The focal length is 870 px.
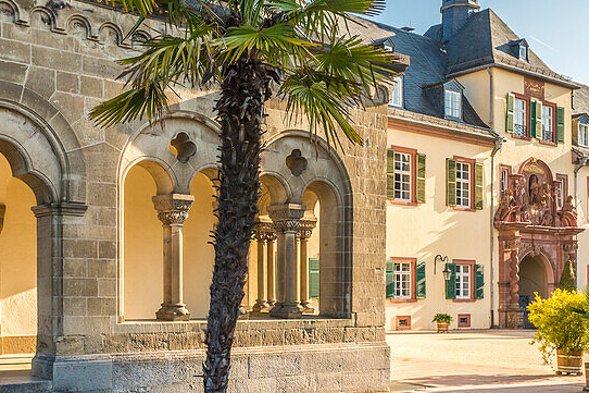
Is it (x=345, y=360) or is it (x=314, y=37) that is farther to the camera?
(x=345, y=360)

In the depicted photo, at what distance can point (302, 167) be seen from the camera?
42.3 ft

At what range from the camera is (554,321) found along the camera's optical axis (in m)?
15.0

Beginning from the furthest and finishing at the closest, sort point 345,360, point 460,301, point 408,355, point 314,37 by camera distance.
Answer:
point 460,301
point 408,355
point 345,360
point 314,37

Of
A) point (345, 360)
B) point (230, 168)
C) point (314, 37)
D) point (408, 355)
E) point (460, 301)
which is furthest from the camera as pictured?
point (460, 301)

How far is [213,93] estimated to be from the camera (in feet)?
38.7

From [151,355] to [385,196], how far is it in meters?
4.49

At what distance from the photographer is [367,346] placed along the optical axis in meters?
13.3

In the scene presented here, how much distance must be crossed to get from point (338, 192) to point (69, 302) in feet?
15.0

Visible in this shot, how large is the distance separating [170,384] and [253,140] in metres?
6.33

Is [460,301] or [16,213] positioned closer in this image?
[16,213]

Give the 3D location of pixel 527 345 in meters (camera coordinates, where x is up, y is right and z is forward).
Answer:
(-4.11, 6.44, 23.68)

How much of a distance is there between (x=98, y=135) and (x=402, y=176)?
18952 millimetres

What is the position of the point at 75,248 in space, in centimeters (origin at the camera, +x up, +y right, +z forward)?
(-62, -261, 1053)

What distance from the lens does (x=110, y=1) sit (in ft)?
13.0

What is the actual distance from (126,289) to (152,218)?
4.13 ft

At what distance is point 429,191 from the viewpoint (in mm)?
29417

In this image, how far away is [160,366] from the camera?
10973mm

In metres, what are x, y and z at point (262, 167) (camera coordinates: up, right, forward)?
(0.42, -0.45, 12.52)

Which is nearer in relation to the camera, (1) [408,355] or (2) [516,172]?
(1) [408,355]

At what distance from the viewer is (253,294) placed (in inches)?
642

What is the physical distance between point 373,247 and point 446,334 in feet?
50.1

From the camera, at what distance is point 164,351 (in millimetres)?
11126
